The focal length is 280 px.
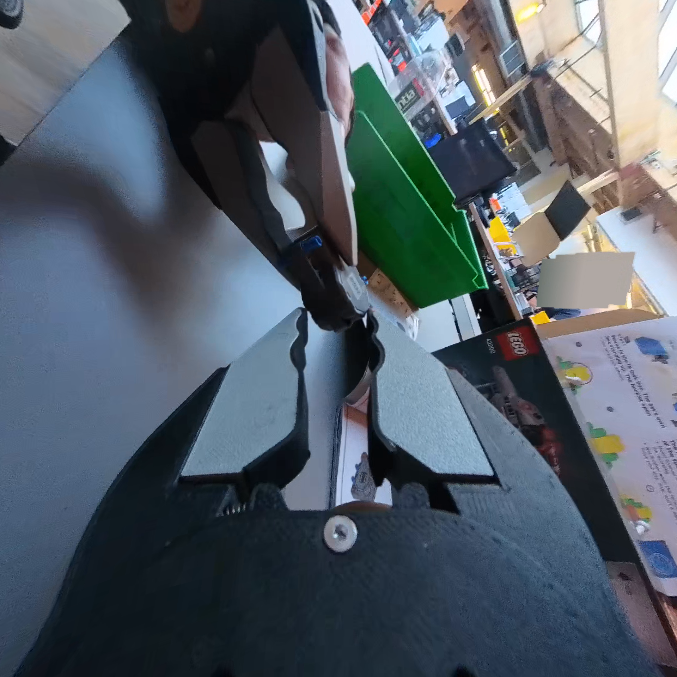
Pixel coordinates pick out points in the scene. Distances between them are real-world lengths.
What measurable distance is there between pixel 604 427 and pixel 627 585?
7.72 inches

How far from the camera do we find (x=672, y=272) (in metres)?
4.899

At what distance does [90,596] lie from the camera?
0.149ft

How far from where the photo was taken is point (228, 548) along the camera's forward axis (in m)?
0.048

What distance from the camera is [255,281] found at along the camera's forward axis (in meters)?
0.228

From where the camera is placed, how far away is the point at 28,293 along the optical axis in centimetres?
12.7

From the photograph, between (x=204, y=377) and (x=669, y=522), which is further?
(x=669, y=522)

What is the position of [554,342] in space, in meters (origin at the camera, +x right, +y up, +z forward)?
(0.298, -0.006, 0.393)

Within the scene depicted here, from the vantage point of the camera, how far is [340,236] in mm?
133

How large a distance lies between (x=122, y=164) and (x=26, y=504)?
191 mm

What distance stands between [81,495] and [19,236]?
0.120 meters

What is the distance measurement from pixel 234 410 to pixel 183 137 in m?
0.159

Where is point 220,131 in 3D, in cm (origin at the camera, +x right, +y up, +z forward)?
(-6.0, 10.5, 14.4)

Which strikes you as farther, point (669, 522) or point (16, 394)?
point (669, 522)

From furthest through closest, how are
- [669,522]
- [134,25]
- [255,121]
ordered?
[669,522] → [134,25] → [255,121]

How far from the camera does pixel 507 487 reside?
61 millimetres

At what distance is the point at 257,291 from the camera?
22.6 cm

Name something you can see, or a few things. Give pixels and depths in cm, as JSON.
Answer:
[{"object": "dark lego box", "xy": [513, 370], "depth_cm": 28.4}, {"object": "block", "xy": [331, 297], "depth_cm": 13.6}, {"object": "green bin", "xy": [403, 205], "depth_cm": 31.7}]
